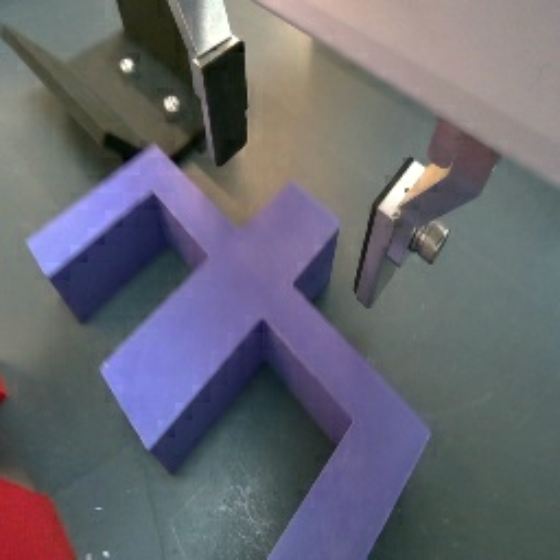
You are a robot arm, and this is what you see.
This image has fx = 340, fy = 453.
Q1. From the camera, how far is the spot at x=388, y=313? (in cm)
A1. Approximately 16.5 centimeters

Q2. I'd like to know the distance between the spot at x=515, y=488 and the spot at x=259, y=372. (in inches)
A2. Approximately 4.2 inches

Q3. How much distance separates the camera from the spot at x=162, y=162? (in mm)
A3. Approximately 167 millimeters

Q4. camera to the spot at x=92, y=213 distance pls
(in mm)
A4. Approximately 153 millimeters

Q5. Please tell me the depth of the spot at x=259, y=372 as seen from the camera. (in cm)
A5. Approximately 15.2 centimeters

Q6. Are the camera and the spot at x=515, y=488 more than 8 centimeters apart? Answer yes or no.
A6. Yes

